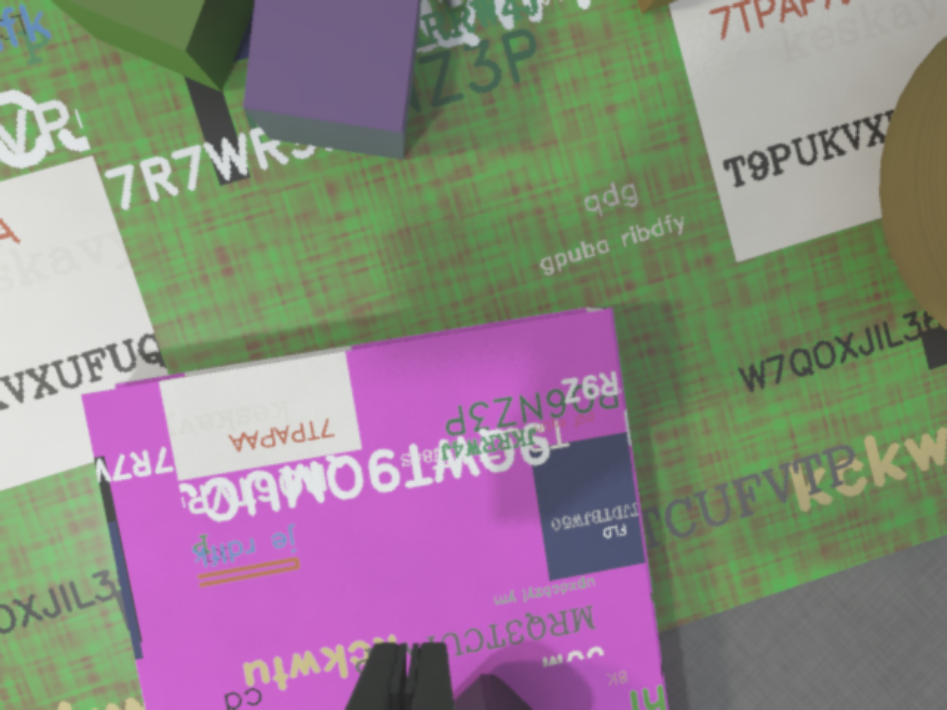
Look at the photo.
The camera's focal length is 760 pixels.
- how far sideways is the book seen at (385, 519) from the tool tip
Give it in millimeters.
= left: 11
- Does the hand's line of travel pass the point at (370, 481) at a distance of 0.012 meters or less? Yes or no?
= no
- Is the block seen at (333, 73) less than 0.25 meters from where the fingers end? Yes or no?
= yes
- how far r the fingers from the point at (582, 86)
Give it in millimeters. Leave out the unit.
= 172
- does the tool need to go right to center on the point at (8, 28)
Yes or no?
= no
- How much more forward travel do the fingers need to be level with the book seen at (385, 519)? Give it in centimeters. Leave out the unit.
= 6.8
